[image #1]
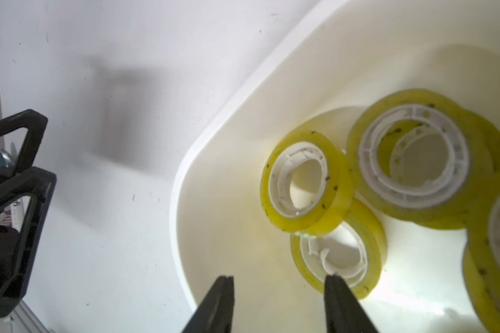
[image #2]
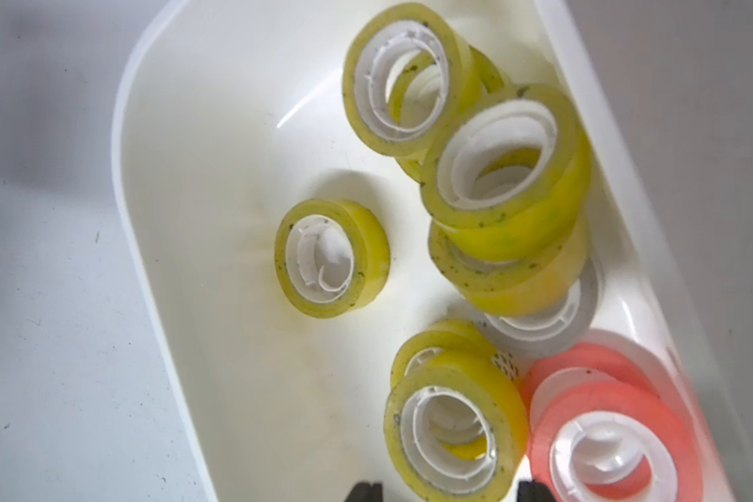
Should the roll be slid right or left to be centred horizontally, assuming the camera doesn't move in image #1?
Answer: left
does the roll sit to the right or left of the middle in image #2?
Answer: right
